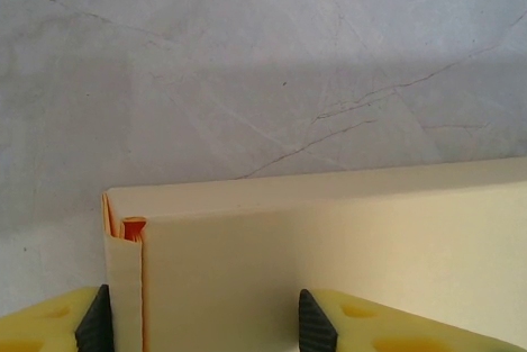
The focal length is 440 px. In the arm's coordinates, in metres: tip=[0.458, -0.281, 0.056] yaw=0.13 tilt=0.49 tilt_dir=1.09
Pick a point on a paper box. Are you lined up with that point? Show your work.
Paper box: pixel (343, 256)
Where the gripper would land: (205, 312)
Error right in the image ≈ 0.033 m
Error up in the image ≈ 0.010 m
Image right, in the arm's axes = (cos(yaw), sin(yaw)) = (cos(0.13), sin(0.13)) = (0.992, 0.130)
Image up, in the arm's axes = (-sin(yaw), cos(yaw)) = (-0.130, 0.992)
Move = error right × image right + error up × image up = 0.033 × (0.992, 0.130) + 0.010 × (-0.130, 0.992) = (0.031, 0.014) m
Target = tip + move = (0.458, -0.281) + (0.031, 0.014) = (0.489, -0.267) m
Length of the move = √(0.031² + 0.014²) = 0.034 m
Lined up (within 0.02 m)? 0.034 ≥ 0.02, so no
